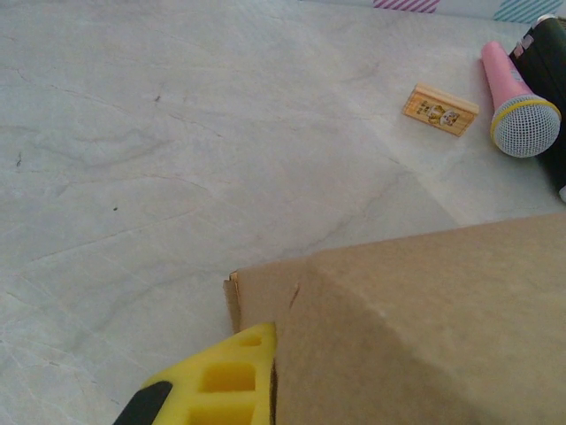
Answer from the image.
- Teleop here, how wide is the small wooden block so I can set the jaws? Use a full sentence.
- For the small wooden block, the width is 0.031 m.
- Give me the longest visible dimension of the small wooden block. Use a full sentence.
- The maximum extent of the small wooden block is roughly 0.061 m.
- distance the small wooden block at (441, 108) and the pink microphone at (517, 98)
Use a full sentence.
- The Euclidean distance from the small wooden block to the pink microphone measures 0.063 m.
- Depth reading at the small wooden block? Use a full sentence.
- The distance from the camera to the small wooden block comes out to 0.315 m.
